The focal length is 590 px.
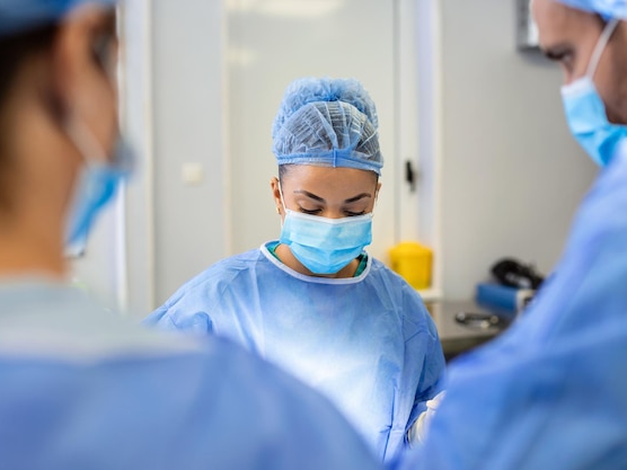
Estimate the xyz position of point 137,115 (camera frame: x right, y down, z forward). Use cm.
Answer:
(-66, -45, 220)

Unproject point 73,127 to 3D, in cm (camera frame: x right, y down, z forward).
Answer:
(-16, -7, 40)

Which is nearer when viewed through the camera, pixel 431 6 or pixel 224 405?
pixel 224 405

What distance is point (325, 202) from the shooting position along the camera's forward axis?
1.18m

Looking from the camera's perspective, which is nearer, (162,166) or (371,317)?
(371,317)

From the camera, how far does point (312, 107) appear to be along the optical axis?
1.19 meters

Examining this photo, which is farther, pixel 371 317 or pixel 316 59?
pixel 316 59

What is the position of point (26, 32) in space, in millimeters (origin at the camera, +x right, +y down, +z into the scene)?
(-178, -126, 364)

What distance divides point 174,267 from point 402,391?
4.59ft

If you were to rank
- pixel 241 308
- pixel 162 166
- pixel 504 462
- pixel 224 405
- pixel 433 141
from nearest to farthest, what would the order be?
pixel 224 405, pixel 504 462, pixel 241 308, pixel 162 166, pixel 433 141

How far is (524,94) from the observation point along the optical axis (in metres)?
2.86

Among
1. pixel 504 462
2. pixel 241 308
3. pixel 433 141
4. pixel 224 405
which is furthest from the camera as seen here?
pixel 433 141

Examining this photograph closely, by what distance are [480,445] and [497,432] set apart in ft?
0.06

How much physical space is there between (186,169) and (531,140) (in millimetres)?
1699

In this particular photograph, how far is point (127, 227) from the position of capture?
2.20m

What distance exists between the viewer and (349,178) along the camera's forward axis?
117cm

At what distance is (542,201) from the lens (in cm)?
296

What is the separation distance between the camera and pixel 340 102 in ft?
3.94

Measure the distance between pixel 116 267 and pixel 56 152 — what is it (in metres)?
1.92

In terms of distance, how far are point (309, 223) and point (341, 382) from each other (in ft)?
1.04

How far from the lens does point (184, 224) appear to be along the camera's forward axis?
231 centimetres

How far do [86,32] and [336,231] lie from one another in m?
0.82

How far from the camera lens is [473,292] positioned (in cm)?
285
